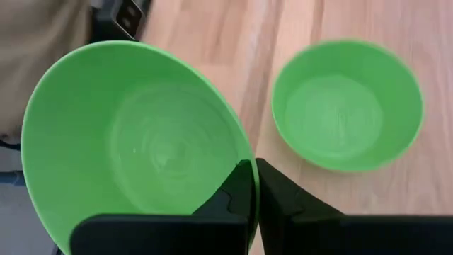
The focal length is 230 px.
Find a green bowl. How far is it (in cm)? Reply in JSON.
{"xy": [348, 101], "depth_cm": 22.0}
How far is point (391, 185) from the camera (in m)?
0.196
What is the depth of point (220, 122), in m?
0.130
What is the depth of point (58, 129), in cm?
12.8
